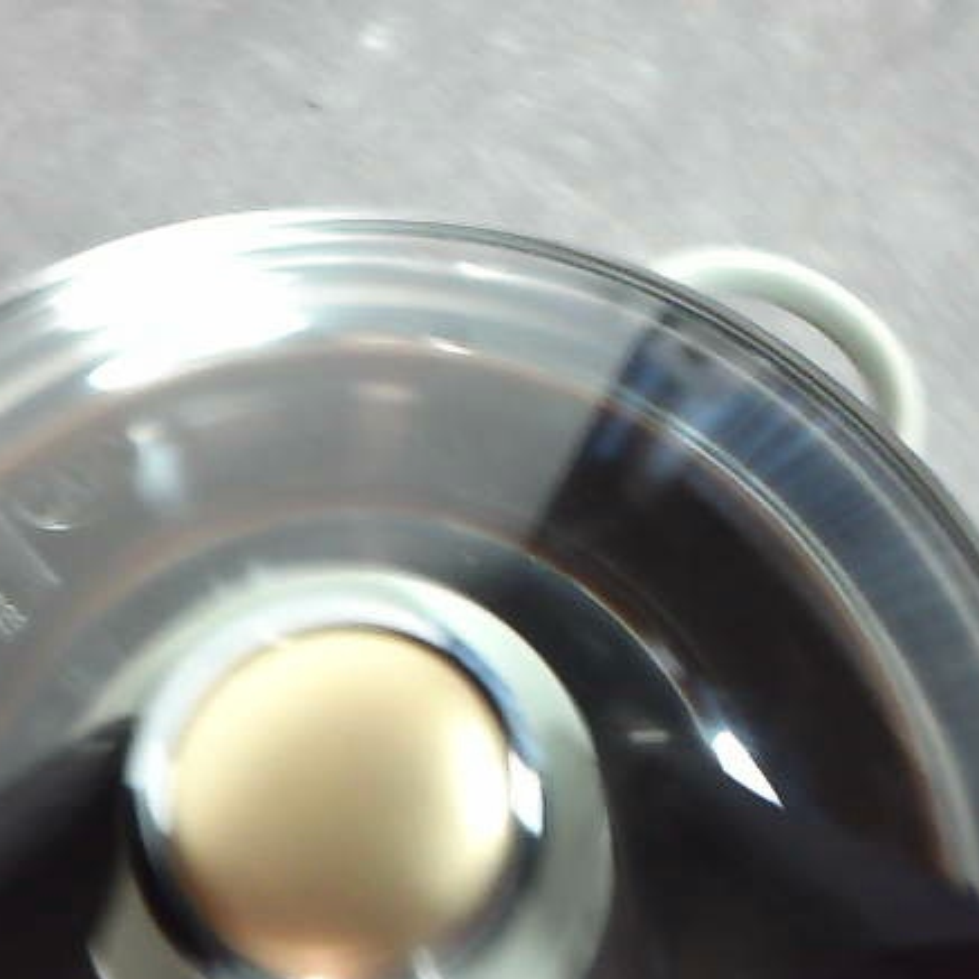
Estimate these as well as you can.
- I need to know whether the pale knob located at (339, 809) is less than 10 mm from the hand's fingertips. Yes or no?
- No.
